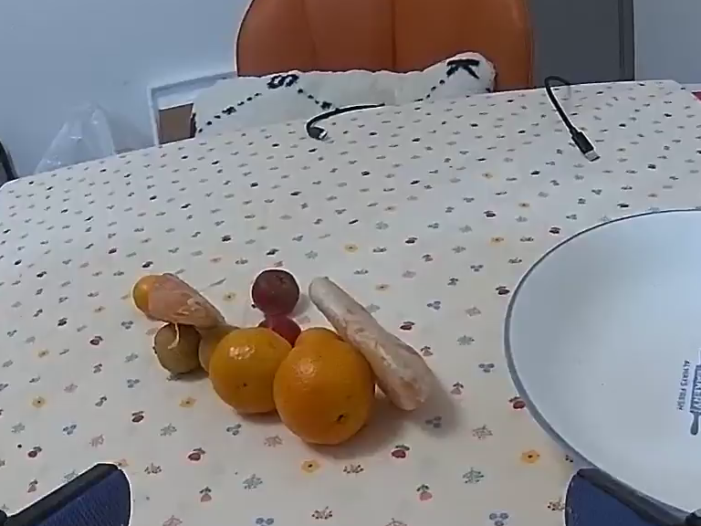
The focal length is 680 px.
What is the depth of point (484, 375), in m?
0.303
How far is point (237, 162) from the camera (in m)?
0.577
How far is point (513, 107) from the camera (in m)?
0.592
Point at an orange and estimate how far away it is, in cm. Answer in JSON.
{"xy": [245, 362], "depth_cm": 28.7}
